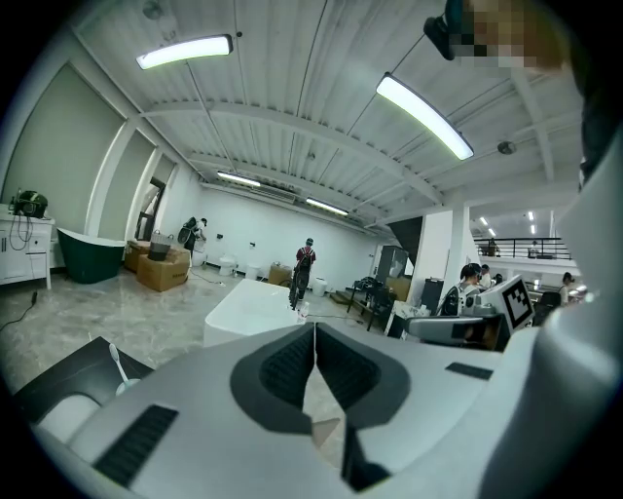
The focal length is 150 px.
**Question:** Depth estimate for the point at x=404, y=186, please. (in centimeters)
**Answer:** Around 240.5cm.

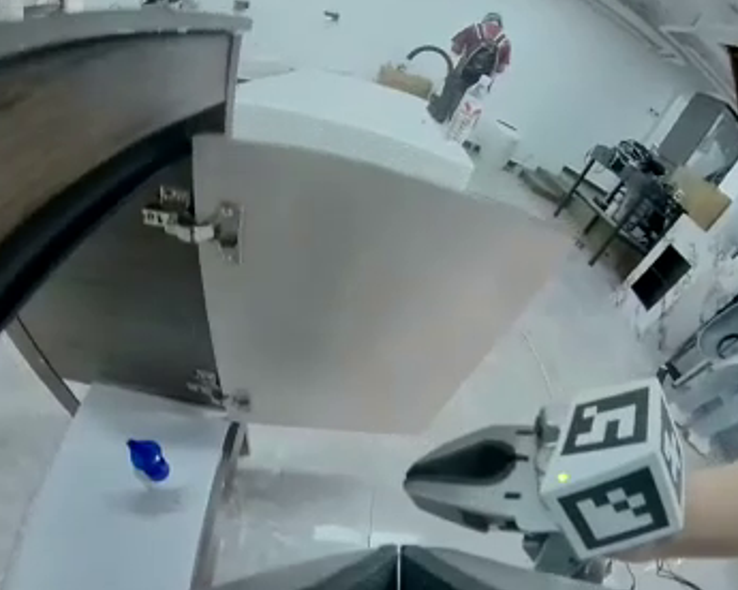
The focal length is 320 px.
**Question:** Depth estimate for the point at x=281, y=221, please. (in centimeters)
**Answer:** Around 30.2cm.

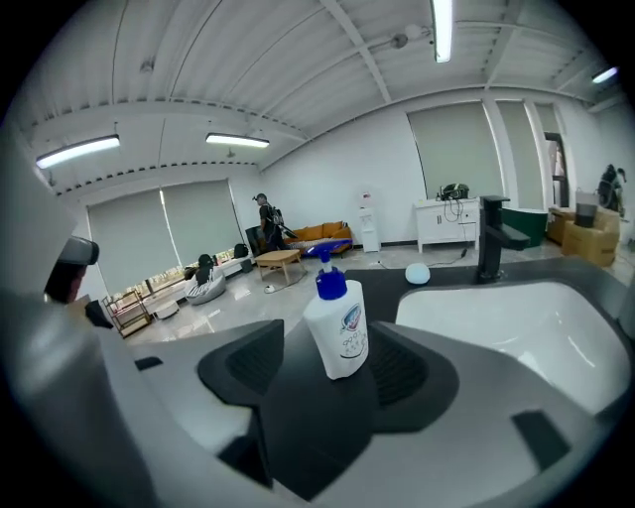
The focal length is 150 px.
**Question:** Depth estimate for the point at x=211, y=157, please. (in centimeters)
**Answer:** Around 264.3cm.

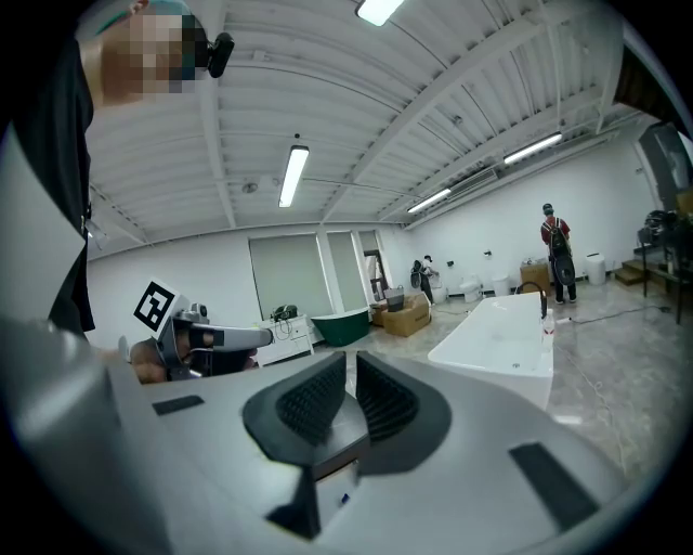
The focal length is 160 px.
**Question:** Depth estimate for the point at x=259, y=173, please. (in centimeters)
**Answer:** Around 190.0cm.

